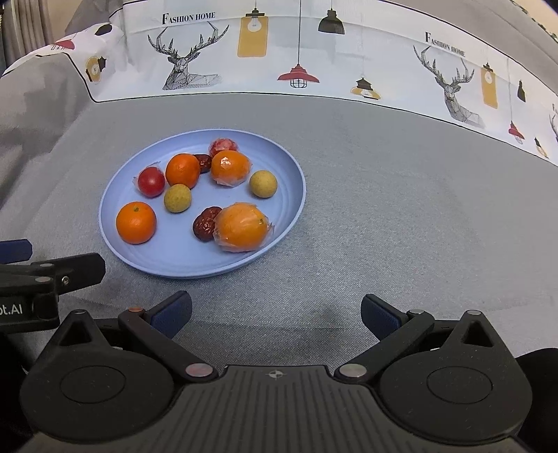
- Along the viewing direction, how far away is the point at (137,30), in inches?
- Roughly 16 in.
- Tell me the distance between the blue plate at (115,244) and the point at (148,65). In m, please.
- I'd say 0.50 m.
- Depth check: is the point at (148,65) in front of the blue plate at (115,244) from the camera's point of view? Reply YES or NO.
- NO.
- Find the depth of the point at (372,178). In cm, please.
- It's roughly 28 cm from the lens.
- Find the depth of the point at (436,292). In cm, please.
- The point at (436,292) sits about 19 cm away.
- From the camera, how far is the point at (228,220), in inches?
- The depth is 7 in.
